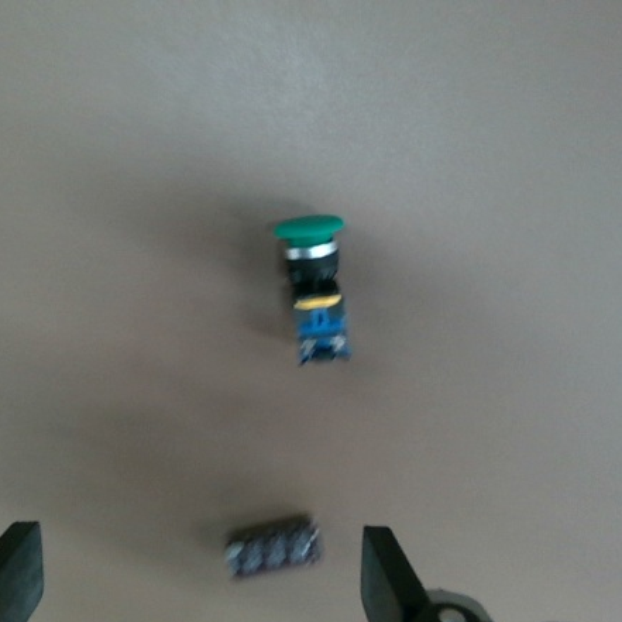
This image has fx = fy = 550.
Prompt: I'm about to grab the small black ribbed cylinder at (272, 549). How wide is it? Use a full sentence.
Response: The real width of the small black ribbed cylinder at (272, 549) is roughly 1.3 inches.

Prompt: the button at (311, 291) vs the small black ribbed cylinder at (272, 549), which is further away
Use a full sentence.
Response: Comparing how far the button at (311, 291) and the small black ribbed cylinder at (272, 549) are from the camera, the farther is the small black ribbed cylinder.

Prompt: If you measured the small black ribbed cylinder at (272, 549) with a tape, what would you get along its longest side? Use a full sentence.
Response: The length of the small black ribbed cylinder at (272, 549) is about 2.5 inches.

